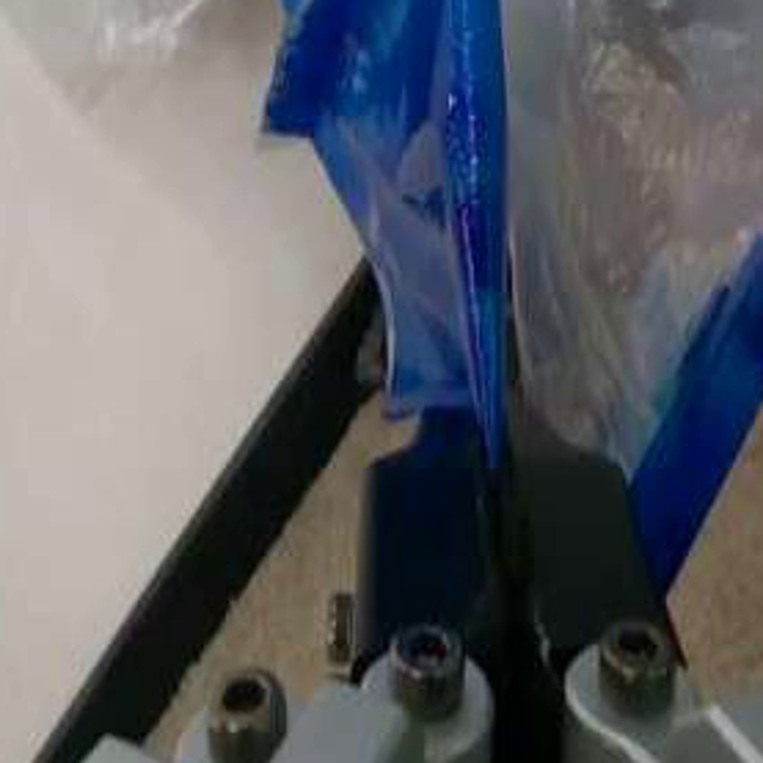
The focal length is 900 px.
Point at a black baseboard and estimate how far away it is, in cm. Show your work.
Position in the image: (224, 532)
Edge pixels: (145, 591), (212, 635)
Size in the image = sqrt((212 - 145)^2 + (635 - 591)^2) = 80 px
True size ≈ 4.5 cm
Distance from the camera = focal length * true size / size in the image = 900 * 4.5 / 80 = 50.6 cm
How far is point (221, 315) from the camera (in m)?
0.502
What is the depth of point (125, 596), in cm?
51.6
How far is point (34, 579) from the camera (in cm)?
49.0
